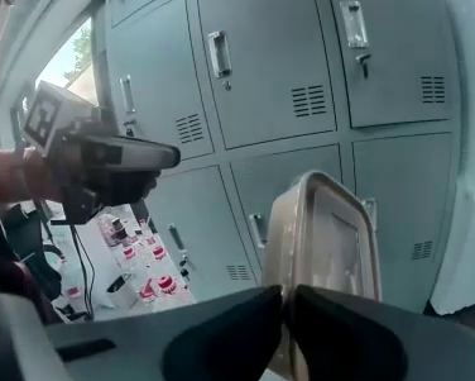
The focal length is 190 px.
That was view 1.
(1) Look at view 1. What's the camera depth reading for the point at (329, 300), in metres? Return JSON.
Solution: {"answer_m": 0.073}
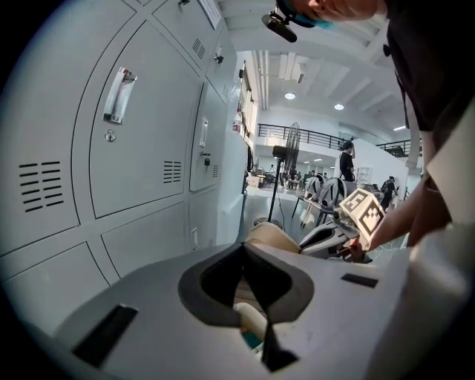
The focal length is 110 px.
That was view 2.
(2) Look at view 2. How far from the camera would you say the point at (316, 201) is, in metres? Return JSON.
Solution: {"answer_m": 1.497}
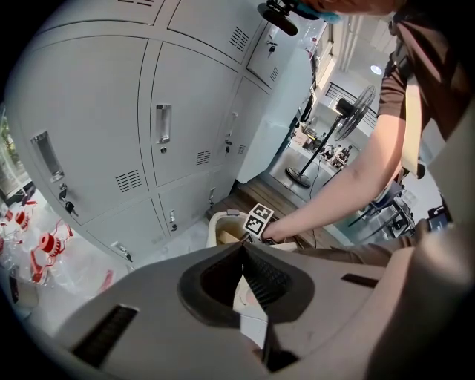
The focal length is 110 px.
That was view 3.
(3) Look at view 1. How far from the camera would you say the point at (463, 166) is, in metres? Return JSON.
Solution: {"answer_m": 0.263}
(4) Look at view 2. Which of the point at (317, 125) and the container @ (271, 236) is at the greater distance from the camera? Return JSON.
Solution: {"answer": "point at (317, 125)"}
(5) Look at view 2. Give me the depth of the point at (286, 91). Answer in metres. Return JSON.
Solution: {"answer_m": 3.806}
